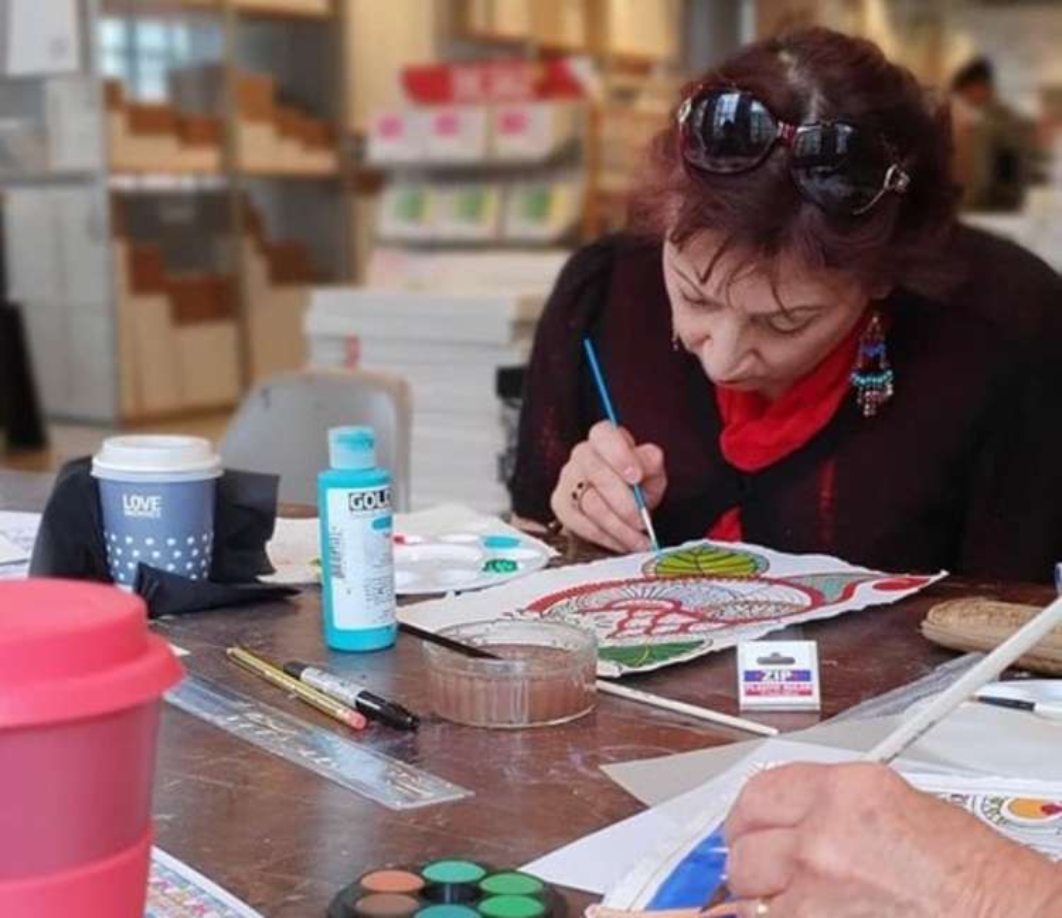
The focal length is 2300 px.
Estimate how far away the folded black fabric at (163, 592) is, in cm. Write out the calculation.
Edges: (30, 565), (297, 590)
Actual span across the line of sight ≈ 18.7 cm
Span in pixels = √((297 − 30)² + (590 − 565)²) = 268 px
Distance = focal length × actual span / span in pixels = 2300 × 18.7 / 268 = 160.5 cm
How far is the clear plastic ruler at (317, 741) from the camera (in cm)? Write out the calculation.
Edges: (173, 687), (438, 804)
Actual span across the line of sight ≈ 16.7 cm
Span in pixels = √((438 − 173)² + (804 − 687)²) = 290 px
Distance = focal length × actual span / span in pixels = 2300 × 16.7 / 290 = 132.4 cm
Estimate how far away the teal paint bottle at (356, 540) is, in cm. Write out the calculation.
Edges: (352, 426), (360, 652)
Actual span across the line of sight ≈ 14.9 cm
Span in pixels = √((360 − 352)² + (652 − 426)²) = 226 px
Distance = focal length × actual span / span in pixels = 2300 × 14.9 / 226 = 151.6 cm
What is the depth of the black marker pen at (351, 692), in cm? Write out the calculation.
Edges: (283, 664), (417, 727)
Actual span across the line of sight ≈ 8.9 cm
Span in pixels = √((417 − 283)² + (727 − 664)²) = 148 px
Distance = focal length × actual span / span in pixels = 2300 × 8.9 / 148 = 138.3 cm
